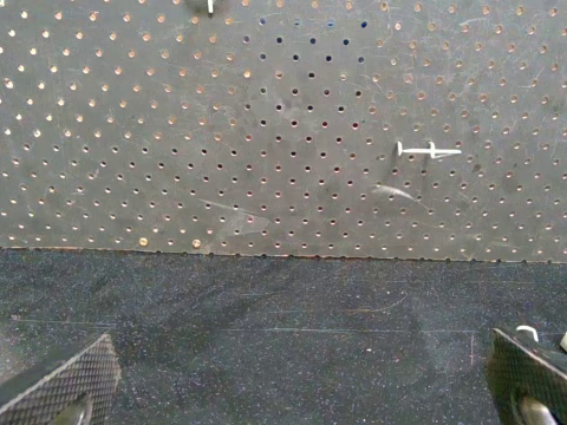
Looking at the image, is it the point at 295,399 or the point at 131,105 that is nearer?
the point at 295,399

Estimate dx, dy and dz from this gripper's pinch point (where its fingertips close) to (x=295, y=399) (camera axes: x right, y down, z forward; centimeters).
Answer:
(0.6, 8.6, 15.2)

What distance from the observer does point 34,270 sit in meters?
0.358

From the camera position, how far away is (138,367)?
0.881 feet

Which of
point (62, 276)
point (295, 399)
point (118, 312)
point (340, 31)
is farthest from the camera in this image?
point (62, 276)

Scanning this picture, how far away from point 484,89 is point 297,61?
0.155 meters

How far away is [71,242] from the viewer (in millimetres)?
382

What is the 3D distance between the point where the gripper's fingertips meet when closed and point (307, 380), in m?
0.183

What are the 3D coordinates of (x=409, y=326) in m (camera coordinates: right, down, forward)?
(0.101, 0.092, 0.304)

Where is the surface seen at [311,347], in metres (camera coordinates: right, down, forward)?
(0.021, 0.101, 0.285)

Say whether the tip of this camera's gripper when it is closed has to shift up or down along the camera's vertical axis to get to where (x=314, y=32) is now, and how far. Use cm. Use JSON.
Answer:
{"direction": "up", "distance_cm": 17.5}

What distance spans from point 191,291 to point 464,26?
309 mm

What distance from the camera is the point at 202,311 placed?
1.038ft

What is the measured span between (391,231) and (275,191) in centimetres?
11.8

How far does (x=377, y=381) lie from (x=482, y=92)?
24.2cm

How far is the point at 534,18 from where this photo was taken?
285 mm

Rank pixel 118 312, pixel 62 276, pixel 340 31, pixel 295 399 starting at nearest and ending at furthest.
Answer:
1. pixel 295 399
2. pixel 340 31
3. pixel 118 312
4. pixel 62 276

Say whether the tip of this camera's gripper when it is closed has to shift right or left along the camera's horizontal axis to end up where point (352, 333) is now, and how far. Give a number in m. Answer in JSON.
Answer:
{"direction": "right", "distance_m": 0.052}

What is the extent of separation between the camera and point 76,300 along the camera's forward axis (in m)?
0.326

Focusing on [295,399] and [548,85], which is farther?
[548,85]

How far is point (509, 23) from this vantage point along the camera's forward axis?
0.942ft

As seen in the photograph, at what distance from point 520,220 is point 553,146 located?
7.2 cm

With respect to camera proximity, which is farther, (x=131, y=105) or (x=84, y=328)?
(x=131, y=105)

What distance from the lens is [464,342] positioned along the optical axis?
29.0 centimetres

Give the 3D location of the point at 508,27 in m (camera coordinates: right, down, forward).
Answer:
(0.173, -0.142, 0.288)

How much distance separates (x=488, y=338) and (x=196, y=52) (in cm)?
32.1

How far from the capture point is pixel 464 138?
0.326 meters
